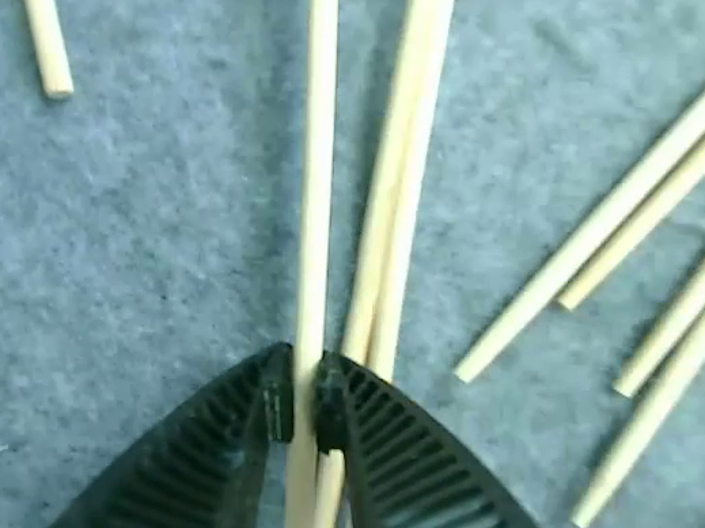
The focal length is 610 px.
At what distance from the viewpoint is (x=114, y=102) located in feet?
0.438

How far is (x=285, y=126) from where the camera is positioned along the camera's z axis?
135 mm

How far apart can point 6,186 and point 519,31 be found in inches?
4.66

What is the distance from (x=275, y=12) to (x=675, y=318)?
0.371 feet

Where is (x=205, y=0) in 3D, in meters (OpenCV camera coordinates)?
(-0.032, -0.058, 0.132)

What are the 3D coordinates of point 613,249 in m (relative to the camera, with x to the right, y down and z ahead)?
(0.059, -0.003, 0.139)

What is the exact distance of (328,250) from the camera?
0.451ft

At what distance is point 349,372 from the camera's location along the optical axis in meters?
0.119

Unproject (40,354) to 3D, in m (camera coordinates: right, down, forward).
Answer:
(-0.069, 0.020, 0.136)

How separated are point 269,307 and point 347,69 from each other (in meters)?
0.056

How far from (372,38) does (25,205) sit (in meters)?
0.085

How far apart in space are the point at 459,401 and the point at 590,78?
79mm

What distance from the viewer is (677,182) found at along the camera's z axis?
139mm

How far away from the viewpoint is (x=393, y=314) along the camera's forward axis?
13.7 centimetres

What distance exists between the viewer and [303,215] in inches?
5.11

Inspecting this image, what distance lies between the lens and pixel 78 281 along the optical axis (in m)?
0.136

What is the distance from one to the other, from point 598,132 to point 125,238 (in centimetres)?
10.9

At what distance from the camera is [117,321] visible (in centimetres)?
13.7
